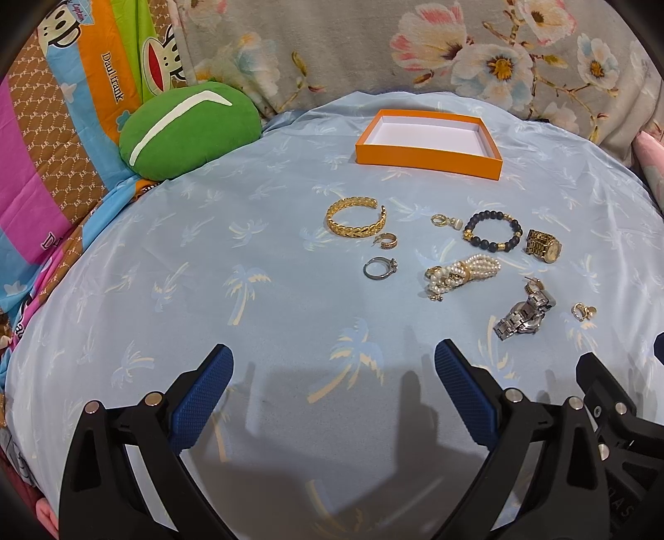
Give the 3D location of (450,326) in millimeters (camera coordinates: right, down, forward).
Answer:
(74, 35, 144)

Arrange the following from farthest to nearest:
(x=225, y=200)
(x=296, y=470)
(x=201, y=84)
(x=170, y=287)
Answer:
(x=201, y=84), (x=225, y=200), (x=170, y=287), (x=296, y=470)

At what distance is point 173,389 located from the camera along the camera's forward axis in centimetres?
7.1

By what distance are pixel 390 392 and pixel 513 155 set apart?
0.447 meters

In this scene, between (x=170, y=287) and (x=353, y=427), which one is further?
(x=170, y=287)

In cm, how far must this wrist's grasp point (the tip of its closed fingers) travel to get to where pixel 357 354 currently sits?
2.3

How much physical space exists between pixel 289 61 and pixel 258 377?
643 mm

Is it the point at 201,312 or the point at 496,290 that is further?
the point at 201,312

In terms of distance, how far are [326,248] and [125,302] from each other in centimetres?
21.3

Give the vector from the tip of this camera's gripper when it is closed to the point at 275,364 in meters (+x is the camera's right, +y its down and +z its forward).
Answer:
(-0.033, 0.022, 0.011)

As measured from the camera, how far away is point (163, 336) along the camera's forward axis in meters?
0.164

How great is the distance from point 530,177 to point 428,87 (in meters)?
0.346

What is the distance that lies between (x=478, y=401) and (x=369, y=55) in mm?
632

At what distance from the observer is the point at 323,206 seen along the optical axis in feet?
0.869

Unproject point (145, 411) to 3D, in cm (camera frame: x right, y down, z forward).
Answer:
(-5.9, 4.5, 5.5)

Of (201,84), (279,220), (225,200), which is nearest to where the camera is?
(279,220)

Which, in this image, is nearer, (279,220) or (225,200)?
(279,220)

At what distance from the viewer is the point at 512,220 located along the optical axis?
20.9 cm

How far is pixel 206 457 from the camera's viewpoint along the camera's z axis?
0.100 meters

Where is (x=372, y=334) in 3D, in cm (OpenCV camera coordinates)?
(2.4, 3.9, 14.9)

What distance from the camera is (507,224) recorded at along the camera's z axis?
0.209 m

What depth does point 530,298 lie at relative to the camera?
12.8 centimetres

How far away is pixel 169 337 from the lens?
0.532ft

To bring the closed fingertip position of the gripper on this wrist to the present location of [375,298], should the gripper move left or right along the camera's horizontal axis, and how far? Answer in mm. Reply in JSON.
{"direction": "right", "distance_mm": 29}

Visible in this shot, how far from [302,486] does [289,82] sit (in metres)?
0.708

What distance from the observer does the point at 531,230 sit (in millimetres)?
183

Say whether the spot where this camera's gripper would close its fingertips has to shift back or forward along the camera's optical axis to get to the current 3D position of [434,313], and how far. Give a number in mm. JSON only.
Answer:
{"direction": "forward", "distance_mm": 22}
